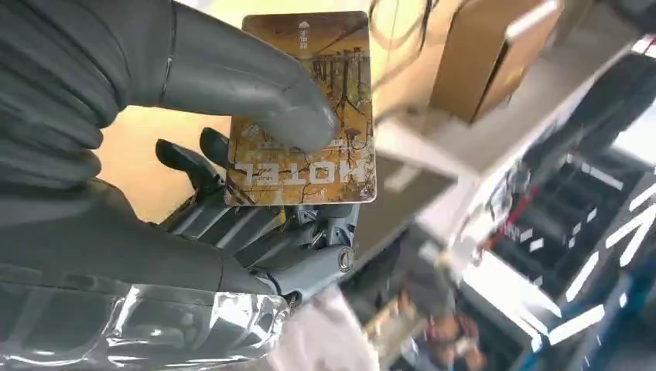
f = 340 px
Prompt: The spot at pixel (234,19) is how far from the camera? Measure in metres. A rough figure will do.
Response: Its depth is about 0.38 metres.

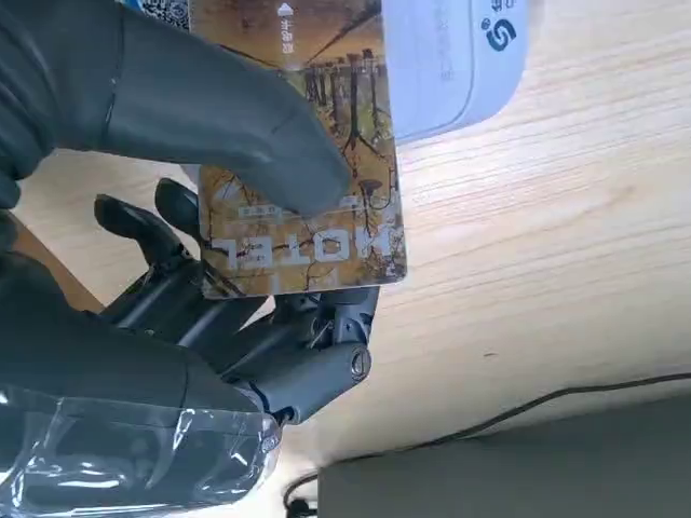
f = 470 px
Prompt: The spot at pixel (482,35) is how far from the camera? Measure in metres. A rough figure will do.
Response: Its depth is about 0.16 metres.

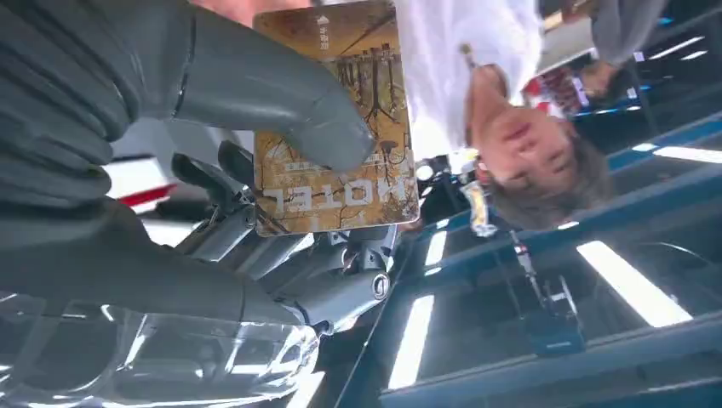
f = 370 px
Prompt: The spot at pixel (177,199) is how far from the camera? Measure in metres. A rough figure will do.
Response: Its depth is about 1.32 metres.

